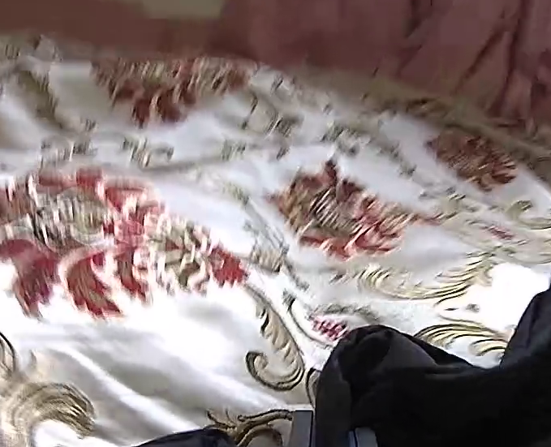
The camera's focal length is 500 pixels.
Q1. How far back is the point at x=367, y=125 relative to the point at x=11, y=75, as seen by the camera? Use cm. No need to be exact.
A1. 11 centimetres

Q2. Between the point at x=293, y=116 and the point at x=479, y=284, which is at greater depth?
A2. The point at x=293, y=116

Q3. In this photo, does the point at x=70, y=414 lie less than 50 centimetres from the point the shot was taken from?
A3. Yep

Q4. Is distance camera to the point at x=99, y=406 smaller than 10 centimetres?
A4. Nope

Q5. Please report the distance between the lens and the point at x=174, y=389. Use cm. No need to be exact.
A5. 23 centimetres

